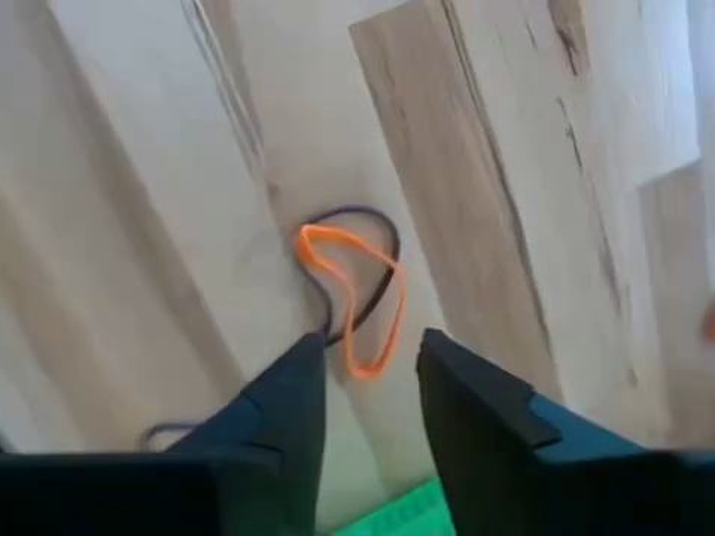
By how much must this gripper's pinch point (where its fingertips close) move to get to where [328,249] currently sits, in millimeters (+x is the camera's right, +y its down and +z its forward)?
(-16, -26, 79)

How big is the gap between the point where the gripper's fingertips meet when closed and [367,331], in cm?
9.3

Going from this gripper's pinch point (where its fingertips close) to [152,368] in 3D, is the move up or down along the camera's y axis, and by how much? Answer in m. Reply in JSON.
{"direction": "down", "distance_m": 0.021}

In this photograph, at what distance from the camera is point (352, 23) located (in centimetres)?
16.8

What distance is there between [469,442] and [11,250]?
0.167 meters

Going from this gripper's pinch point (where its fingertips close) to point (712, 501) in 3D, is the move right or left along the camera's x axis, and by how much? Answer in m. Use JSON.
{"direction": "right", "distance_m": 0.021}

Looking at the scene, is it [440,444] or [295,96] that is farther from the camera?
[295,96]

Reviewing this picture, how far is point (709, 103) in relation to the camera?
211 millimetres

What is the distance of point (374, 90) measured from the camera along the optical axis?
0.177 m

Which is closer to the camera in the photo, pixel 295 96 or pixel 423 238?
pixel 295 96

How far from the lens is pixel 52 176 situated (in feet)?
0.521

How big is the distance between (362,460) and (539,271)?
0.383 feet

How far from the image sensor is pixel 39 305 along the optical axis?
6.67 inches

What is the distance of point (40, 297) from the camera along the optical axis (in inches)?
6.65

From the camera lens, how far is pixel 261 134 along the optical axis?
6.75 inches

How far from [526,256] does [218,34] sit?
150mm

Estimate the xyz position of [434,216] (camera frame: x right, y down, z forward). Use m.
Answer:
(0.031, -0.021, 0.196)

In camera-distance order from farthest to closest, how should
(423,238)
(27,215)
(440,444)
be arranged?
(423,238), (27,215), (440,444)

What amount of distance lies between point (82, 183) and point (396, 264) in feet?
0.392

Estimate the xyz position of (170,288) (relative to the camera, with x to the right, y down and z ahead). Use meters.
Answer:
(-0.071, 0.008, 0.179)

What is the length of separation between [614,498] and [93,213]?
173mm

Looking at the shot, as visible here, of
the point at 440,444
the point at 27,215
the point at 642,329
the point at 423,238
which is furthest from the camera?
the point at 642,329

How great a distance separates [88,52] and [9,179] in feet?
0.165

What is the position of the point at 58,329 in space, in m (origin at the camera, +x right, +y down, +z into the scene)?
(-0.111, 0.023, 0.173)

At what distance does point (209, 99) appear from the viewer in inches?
6.45

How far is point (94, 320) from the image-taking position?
17.6 cm

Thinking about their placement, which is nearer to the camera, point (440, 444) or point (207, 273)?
point (440, 444)
